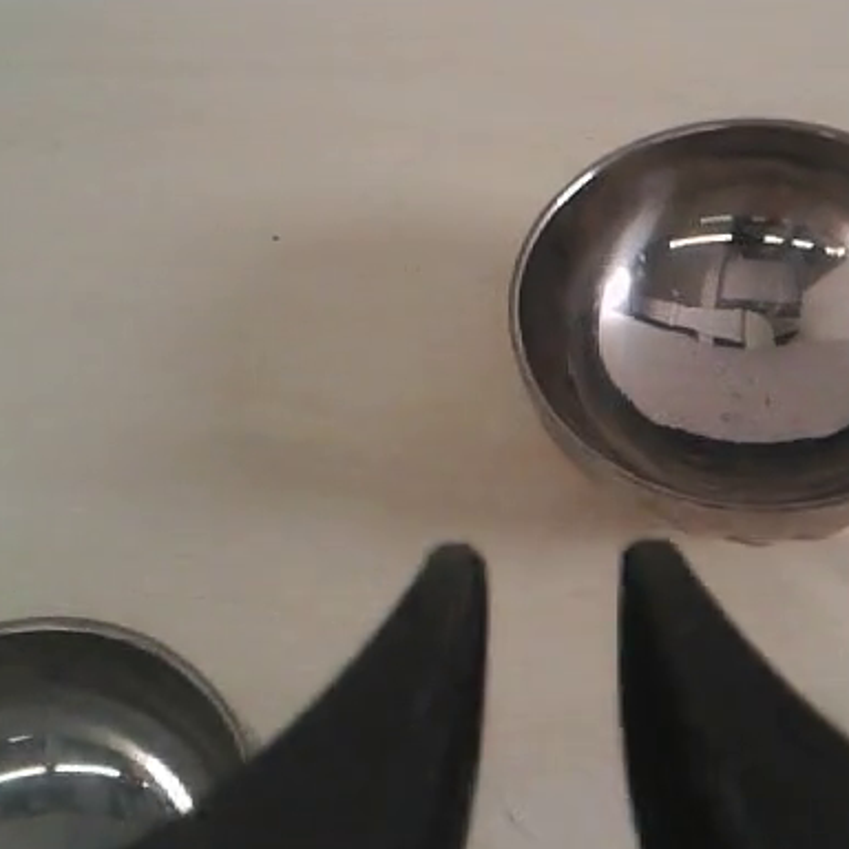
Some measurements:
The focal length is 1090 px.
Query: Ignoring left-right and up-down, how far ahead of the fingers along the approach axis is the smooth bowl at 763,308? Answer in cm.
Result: 21.0
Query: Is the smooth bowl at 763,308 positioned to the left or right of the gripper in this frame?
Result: right
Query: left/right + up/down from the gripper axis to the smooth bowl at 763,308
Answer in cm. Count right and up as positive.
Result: (6.5, -3.8)
